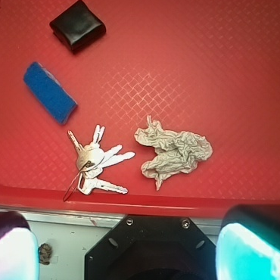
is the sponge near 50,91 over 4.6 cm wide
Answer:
nope
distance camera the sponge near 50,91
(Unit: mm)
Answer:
Depth: 269 mm.
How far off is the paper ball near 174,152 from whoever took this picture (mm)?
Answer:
About 258 mm.
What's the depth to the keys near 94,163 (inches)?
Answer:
About 10.9 in.
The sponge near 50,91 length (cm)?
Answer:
7.2 cm end to end.
